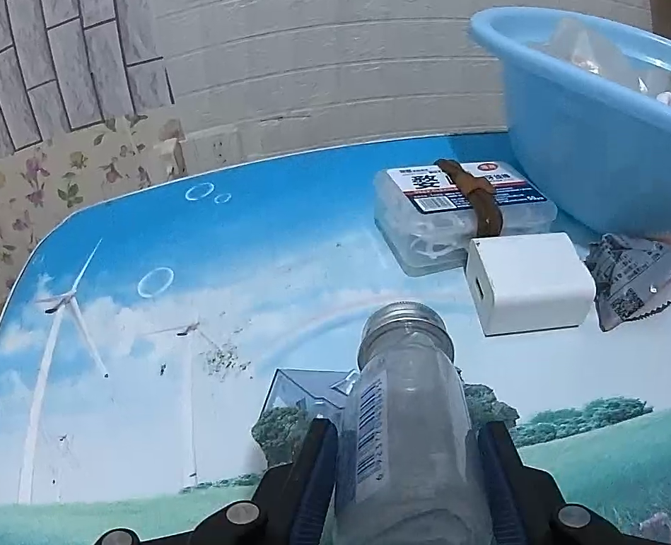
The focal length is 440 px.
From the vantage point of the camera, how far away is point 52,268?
0.789ft

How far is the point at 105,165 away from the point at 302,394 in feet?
2.609

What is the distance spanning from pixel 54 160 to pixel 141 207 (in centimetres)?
66.2

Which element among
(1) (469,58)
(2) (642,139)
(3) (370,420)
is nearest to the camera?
(3) (370,420)

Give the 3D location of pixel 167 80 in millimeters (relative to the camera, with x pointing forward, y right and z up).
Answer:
(669, -302, 339)

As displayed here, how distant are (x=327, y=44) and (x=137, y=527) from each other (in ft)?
2.370

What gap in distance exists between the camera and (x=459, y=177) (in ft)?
0.641

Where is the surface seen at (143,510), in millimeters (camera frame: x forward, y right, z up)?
(129, -73, -82)

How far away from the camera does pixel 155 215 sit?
0.858 ft

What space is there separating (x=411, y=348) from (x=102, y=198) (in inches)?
34.48

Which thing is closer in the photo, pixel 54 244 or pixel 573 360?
pixel 573 360

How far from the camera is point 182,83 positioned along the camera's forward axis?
679 mm

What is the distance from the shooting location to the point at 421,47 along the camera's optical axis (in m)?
0.680

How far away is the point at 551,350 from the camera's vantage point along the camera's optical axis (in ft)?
0.520

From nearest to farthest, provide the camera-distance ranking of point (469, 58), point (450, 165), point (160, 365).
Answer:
point (160, 365) < point (450, 165) < point (469, 58)

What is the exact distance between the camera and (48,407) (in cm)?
16.5

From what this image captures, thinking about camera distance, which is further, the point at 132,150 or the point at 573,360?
the point at 132,150

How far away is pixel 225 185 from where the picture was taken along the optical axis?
0.275 m

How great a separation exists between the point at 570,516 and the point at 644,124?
0.142m

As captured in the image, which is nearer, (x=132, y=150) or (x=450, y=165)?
(x=450, y=165)

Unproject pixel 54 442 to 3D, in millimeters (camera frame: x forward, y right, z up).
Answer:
(151, -128, -69)

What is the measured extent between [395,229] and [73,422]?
17.0 centimetres

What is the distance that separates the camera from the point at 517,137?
0.735 ft
